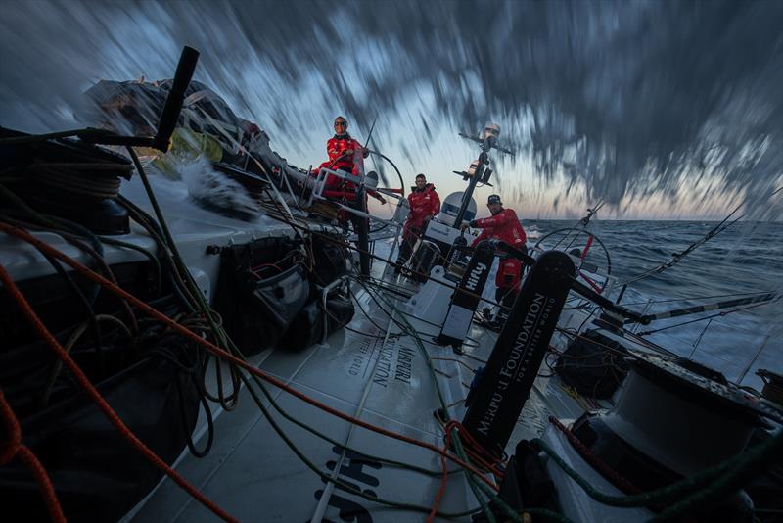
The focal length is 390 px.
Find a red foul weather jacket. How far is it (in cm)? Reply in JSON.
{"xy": [505, 234], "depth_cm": 449.2}
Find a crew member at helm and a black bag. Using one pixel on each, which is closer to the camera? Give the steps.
Crew member at helm: pixel (347, 163), depth: about 433.0 cm
Black bag: pixel (260, 291), depth: about 182.4 cm
Depths: 182.4 < 433.0
Closer to the camera: black bag
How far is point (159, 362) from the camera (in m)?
1.250
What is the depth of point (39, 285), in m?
1.114
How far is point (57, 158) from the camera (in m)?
1.205
